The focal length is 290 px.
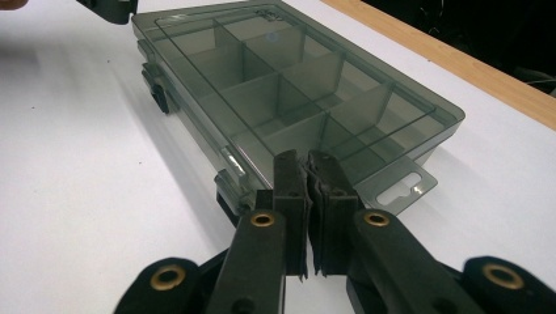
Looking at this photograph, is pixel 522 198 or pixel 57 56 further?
pixel 57 56

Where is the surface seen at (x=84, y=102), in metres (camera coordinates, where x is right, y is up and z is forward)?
(-0.153, 0.043, 0.224)

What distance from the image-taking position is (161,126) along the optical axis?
0.696 feet

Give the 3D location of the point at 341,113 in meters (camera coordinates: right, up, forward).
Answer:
(0.039, 0.027, 0.175)

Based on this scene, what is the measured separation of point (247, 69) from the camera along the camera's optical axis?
230 mm

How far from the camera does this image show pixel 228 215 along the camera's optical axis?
16.0 cm

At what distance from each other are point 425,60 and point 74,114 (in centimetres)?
32.6

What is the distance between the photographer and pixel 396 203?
13.7 cm

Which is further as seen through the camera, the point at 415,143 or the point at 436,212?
the point at 436,212

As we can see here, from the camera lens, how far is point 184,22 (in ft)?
0.76

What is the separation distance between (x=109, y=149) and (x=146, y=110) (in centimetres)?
4.4

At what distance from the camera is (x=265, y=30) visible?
10.63 inches

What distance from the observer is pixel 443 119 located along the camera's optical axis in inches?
6.89

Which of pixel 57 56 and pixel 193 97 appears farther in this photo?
pixel 57 56

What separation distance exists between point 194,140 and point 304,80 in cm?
9.1

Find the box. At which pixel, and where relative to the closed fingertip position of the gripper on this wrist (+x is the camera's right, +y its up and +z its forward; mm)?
[289, 85], offset (-1, 53, 75)

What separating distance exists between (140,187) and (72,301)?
0.217ft

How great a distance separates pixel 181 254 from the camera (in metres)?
0.15
